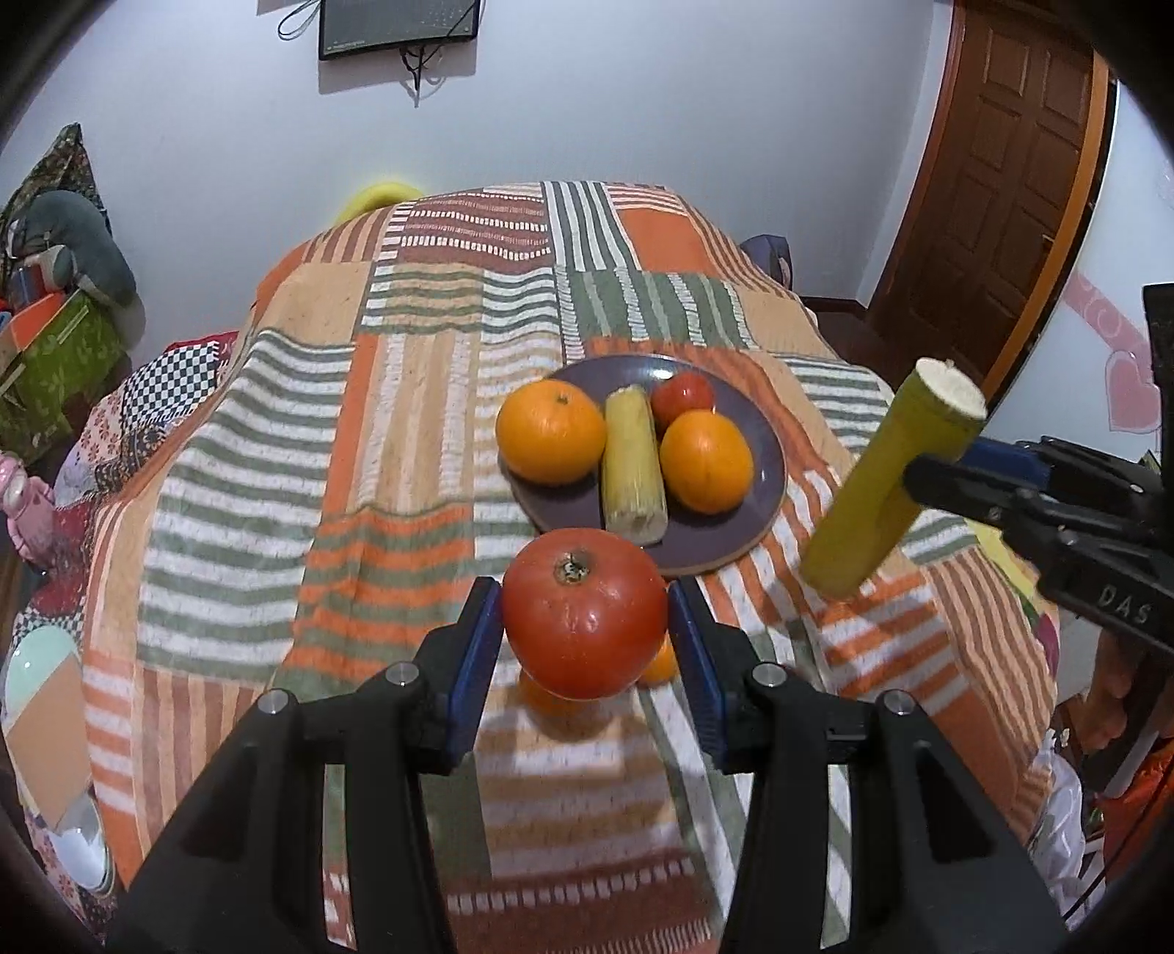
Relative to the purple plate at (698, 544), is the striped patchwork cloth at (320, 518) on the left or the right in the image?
left
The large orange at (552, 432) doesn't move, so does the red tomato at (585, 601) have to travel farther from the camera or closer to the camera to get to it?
farther
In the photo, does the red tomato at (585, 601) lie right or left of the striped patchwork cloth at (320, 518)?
right
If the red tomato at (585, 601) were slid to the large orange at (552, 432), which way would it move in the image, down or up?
up
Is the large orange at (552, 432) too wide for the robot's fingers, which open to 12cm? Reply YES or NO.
NO
